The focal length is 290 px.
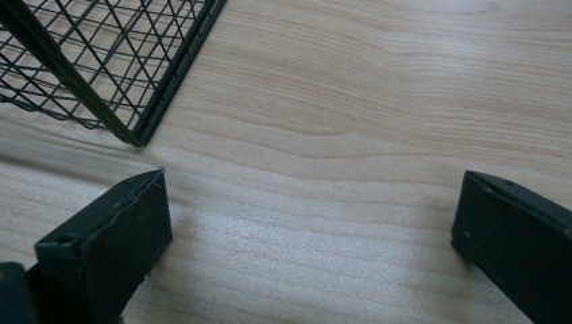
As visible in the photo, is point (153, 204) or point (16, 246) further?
point (16, 246)

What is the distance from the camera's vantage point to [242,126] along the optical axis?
0.115 meters

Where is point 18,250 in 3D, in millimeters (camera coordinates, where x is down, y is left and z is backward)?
(28, 85, -93)

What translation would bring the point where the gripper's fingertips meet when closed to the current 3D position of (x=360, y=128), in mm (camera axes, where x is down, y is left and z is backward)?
(-19, -20, -2)

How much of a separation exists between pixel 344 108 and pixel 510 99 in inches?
2.75

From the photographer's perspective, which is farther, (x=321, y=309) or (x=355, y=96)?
(x=355, y=96)

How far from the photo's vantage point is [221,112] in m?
0.118

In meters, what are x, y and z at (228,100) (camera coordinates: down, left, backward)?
(-0.025, 0.023, -0.120)

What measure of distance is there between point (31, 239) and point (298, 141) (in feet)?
0.312

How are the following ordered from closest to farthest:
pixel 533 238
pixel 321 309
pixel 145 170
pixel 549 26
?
pixel 533 238 < pixel 321 309 < pixel 145 170 < pixel 549 26

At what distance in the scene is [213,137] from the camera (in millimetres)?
112

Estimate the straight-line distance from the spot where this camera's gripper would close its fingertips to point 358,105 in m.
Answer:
0.036

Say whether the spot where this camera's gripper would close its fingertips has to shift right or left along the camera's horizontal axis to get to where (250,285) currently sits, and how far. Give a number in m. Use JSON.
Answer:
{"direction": "left", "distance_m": 0.019}

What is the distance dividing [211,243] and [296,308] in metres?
0.033

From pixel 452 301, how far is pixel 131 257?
89 millimetres

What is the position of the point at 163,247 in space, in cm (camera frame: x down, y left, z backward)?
(2.6, 3.7, -8.8)

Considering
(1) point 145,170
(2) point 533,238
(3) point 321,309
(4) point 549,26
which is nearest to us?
(2) point 533,238

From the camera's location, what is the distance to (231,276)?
90 mm

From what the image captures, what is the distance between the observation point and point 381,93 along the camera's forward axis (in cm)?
12.2

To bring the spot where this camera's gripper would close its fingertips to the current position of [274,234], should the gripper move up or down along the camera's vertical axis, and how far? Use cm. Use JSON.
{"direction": "down", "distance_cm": 1.7}

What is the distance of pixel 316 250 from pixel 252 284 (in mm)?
22

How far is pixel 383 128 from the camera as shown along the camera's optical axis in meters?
0.114

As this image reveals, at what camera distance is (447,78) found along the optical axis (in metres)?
0.126

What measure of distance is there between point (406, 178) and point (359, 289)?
4.2 cm

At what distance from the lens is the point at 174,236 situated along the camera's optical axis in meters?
0.095

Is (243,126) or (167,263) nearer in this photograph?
(167,263)

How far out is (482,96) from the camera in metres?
0.121
